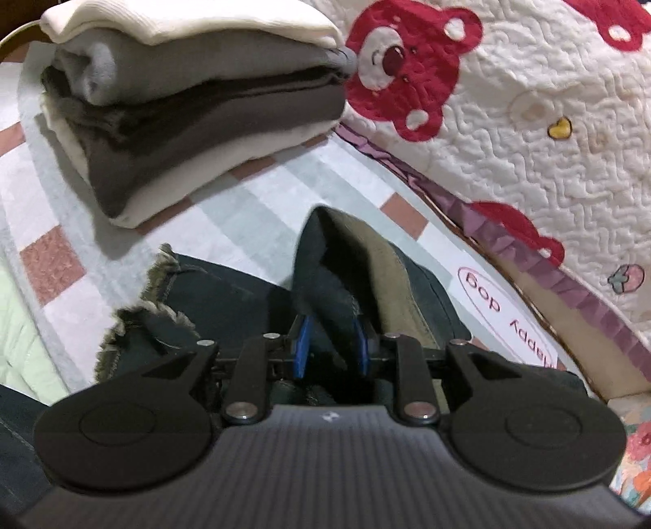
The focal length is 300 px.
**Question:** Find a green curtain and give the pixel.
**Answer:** not visible

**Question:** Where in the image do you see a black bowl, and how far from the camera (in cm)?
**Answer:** black bowl not found

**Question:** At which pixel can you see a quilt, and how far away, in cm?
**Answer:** (x=529, y=122), 33 cm

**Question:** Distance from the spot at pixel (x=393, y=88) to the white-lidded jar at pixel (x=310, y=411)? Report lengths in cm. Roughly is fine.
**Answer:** white-lidded jar not found

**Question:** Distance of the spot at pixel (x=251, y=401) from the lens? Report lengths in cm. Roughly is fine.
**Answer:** 6 cm

